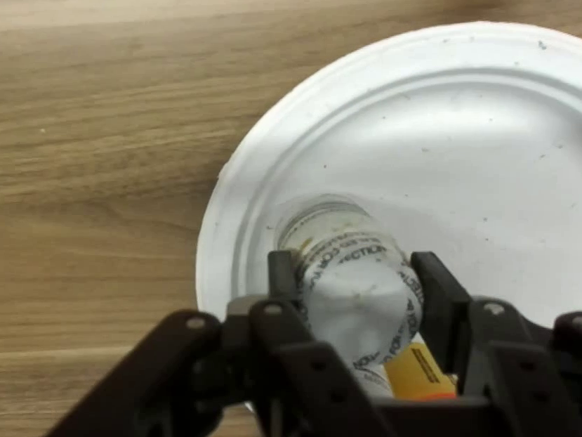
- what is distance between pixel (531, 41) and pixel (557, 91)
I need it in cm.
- Best guess: 3cm.
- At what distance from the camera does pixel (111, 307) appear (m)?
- Roughly 0.25m from the viewpoint.
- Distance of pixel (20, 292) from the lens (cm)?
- Close to 24cm.
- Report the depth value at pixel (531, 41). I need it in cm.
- That's 19cm.
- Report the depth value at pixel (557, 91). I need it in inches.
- Its depth is about 8in.
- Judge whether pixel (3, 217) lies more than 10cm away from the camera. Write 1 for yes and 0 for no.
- 1
